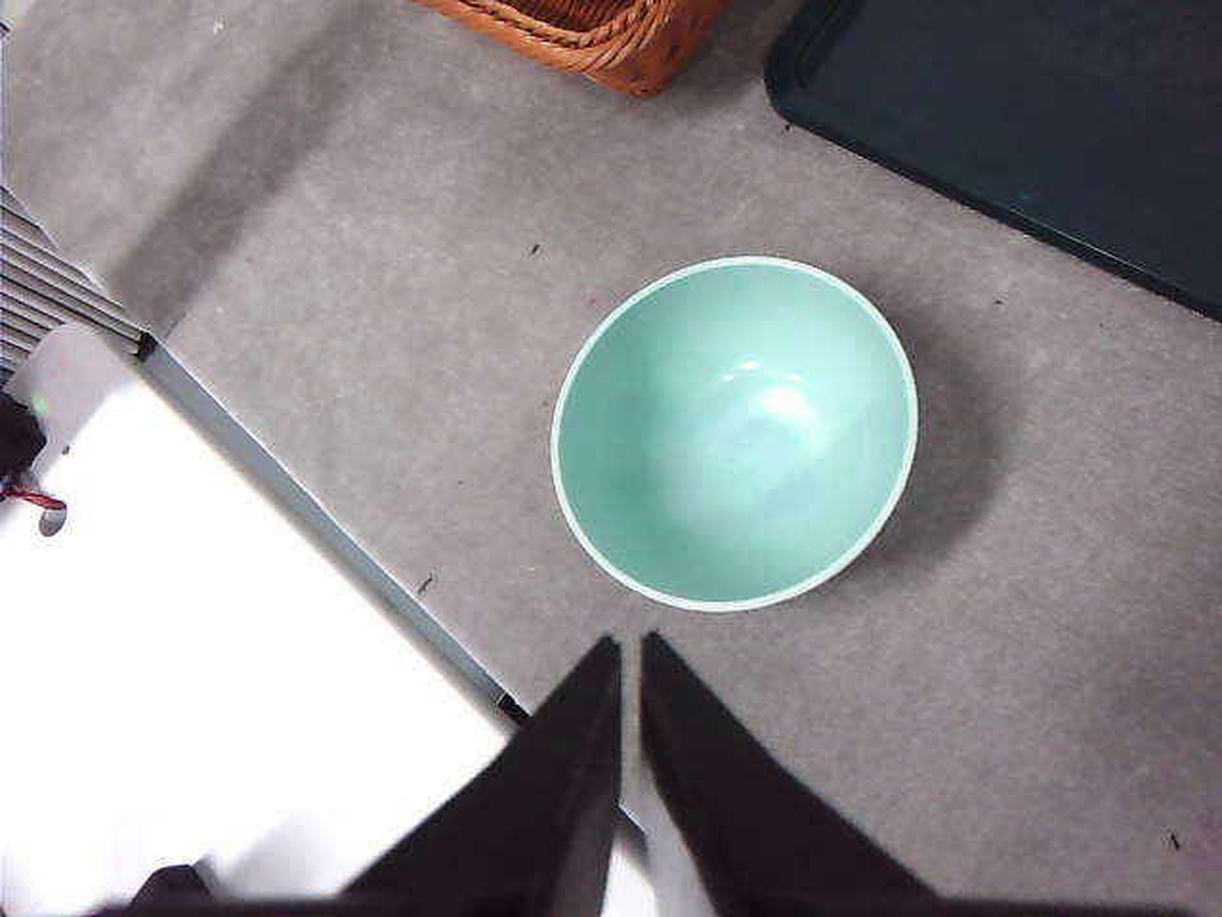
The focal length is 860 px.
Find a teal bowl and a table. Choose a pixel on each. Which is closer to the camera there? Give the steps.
Teal bowl: pixel (736, 432), depth ≈ 32.9 cm
Table: pixel (384, 251), depth ≈ 42.6 cm
Depths: 32.9 < 42.6
Answer: teal bowl
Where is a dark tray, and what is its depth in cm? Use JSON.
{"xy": [1032, 115], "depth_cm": 32.6}
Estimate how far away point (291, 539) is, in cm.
39.4
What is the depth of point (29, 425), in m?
0.462
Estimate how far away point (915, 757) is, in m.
0.280
